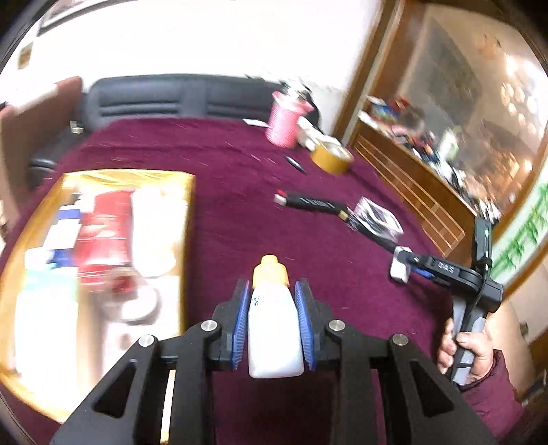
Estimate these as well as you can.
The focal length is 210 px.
Question: how far between pixel (174, 80) and pixel (334, 58)
Measure in inches.
Answer: 53.3

Question: Depth reading at pixel (209, 183) in inches?
Answer: 14.0

Question: Checking: how far is pixel (209, 183) from pixel (179, 77) in inches?
Answer: 52.1

Question: How far from pixel (333, 348) is pixel (108, 198) in inches?
Answer: 12.4

Question: closest to cam between pixel (333, 348) and pixel (174, 80)?
Answer: pixel (333, 348)

Question: Tell me how far into the scene pixel (334, 58) sits, measured from the camera. Measure in inches.
Answer: 52.8

Question: Distance of pixel (179, 77) from the lens in inches?
Answer: 42.1

